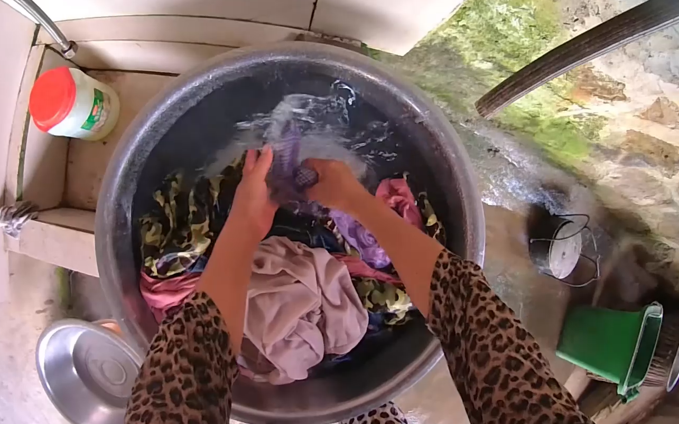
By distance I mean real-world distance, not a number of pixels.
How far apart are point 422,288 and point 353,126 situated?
0.326 meters

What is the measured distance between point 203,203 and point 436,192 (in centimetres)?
42.0

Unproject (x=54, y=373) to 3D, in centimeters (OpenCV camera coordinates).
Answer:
(-79.9, 47.3, 57.0)

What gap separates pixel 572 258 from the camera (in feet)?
3.810

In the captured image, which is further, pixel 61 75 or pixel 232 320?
pixel 61 75

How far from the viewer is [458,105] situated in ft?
3.461

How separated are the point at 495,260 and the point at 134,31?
1.553 meters

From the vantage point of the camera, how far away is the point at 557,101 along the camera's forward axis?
68.5 centimetres

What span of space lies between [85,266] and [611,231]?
9.198 ft

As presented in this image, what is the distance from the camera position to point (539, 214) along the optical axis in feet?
4.130

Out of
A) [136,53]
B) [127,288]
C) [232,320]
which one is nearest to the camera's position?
[232,320]

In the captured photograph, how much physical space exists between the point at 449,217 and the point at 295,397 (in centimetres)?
48.9

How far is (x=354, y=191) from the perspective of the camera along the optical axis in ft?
1.491

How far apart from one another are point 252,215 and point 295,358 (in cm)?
26.2

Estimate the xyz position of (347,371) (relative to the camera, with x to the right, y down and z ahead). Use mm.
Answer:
(21, 323, 602)

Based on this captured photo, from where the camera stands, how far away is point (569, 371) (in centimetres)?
147.6

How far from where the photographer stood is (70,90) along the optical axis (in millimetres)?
526

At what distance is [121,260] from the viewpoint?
0.467 meters

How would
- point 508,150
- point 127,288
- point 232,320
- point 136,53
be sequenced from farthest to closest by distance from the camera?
1. point 508,150
2. point 136,53
3. point 127,288
4. point 232,320

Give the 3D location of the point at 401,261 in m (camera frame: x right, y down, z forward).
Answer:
(0.078, 0.061, 0.398)

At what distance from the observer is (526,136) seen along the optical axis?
3.314ft

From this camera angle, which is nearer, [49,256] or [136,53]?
[49,256]
